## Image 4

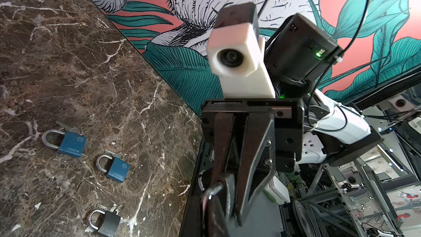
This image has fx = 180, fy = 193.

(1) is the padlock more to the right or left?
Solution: Left.
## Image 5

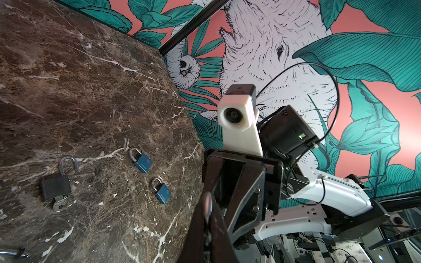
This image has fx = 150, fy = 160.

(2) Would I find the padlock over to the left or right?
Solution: Left.
